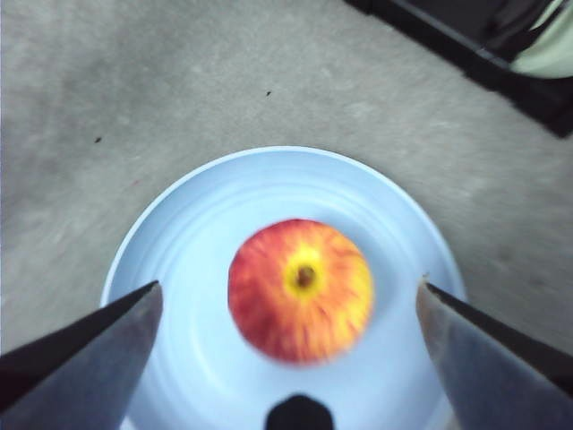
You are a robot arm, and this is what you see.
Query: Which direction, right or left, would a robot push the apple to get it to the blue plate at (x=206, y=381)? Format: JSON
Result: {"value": "left"}
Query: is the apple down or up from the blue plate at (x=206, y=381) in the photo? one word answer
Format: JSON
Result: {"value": "up"}
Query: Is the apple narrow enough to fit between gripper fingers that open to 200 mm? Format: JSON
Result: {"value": true}
